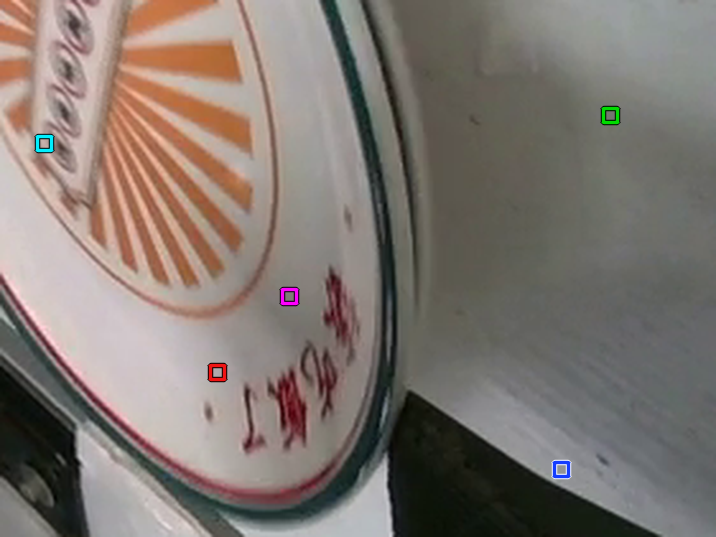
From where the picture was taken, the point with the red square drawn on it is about 20.5 cm away.
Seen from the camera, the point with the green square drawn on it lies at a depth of 13.7 cm.
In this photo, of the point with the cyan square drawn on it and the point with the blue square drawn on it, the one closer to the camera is the point with the blue square drawn on it.
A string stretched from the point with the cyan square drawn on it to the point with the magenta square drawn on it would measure 7.5 cm.
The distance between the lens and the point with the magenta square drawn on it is 17.7 cm.
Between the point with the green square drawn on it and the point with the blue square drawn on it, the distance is 6.9 cm.
